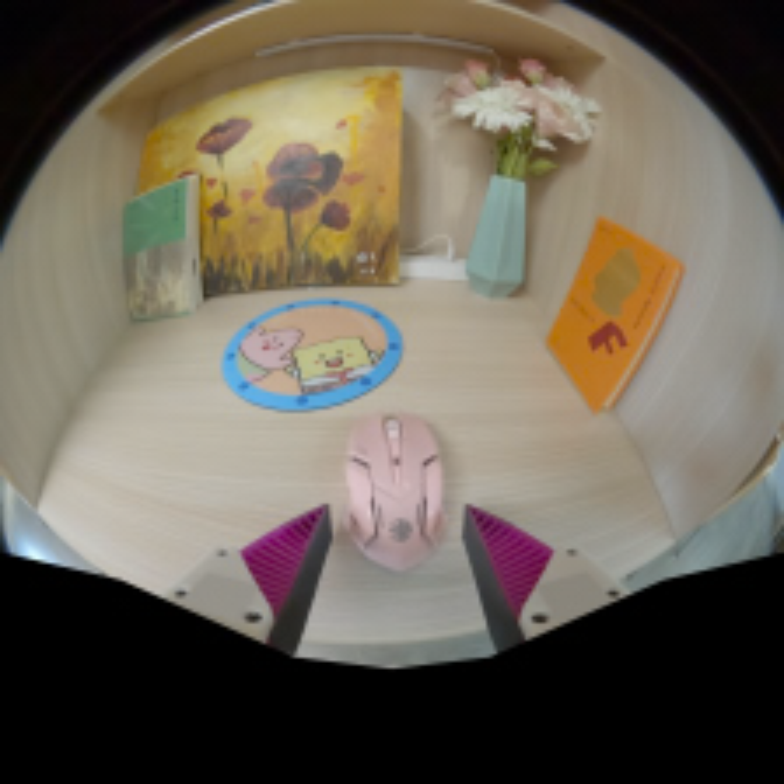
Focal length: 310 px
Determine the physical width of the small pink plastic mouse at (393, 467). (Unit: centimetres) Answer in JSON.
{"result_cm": 5.5}

